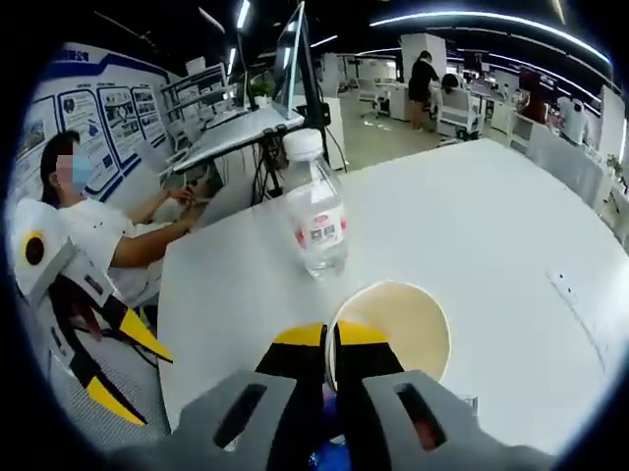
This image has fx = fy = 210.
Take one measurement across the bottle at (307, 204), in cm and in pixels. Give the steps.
True size ~ 5.2 cm
Endpoints: (286, 208), (341, 199)
Apparent size = sqrt((341 - 286)**2 + (208 - 199)**2) = 56 px
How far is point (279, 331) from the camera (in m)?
0.211
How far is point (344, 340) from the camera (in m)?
0.086
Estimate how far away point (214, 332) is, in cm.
21.2
